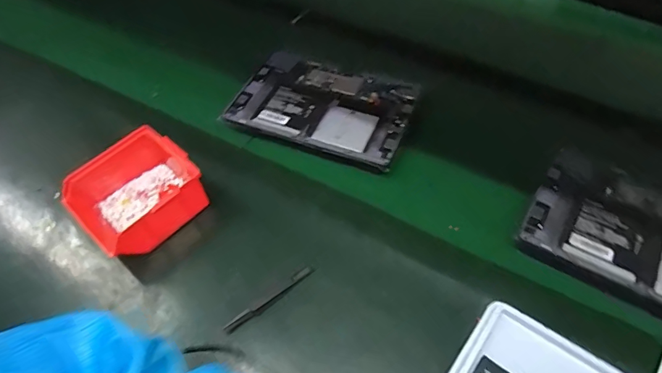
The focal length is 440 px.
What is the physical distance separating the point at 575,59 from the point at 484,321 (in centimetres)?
61.1

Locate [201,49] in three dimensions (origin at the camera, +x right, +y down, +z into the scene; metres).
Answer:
(-0.350, -0.372, 1.196)

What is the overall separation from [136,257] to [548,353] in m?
0.451

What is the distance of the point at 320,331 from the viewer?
465mm

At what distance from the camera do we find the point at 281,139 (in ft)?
2.026

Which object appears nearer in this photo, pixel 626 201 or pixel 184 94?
pixel 626 201

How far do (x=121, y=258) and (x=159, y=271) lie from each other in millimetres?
44

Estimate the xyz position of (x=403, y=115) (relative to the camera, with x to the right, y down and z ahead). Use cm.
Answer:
(10.3, -10.0, 62.5)

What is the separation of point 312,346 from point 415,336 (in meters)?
0.107

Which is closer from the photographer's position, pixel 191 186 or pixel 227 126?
pixel 191 186

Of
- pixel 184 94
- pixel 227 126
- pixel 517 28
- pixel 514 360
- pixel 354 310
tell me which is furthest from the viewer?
pixel 184 94

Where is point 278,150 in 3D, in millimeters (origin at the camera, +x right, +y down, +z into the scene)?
(-74, -50, 624)

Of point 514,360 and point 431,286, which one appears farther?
point 431,286

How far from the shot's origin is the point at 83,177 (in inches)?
21.14

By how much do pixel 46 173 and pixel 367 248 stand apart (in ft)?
1.559

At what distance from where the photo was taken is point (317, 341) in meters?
0.459

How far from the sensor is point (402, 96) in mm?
643

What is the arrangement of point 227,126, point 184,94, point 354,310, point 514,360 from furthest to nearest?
point 184,94 → point 227,126 → point 354,310 → point 514,360

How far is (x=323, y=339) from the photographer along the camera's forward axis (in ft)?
1.506

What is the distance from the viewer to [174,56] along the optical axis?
4.058ft

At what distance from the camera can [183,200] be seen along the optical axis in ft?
1.698

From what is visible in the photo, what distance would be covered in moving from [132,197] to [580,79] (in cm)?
78.2

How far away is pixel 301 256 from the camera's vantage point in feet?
1.689
